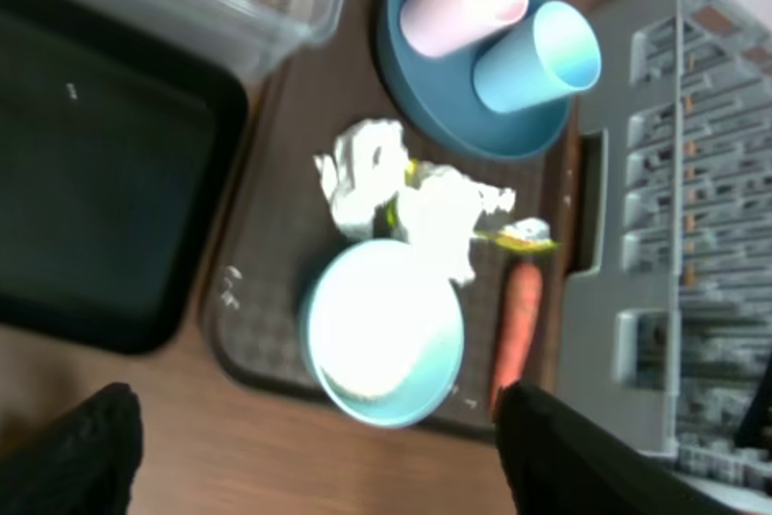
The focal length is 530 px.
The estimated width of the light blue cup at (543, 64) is 2.6 inches.
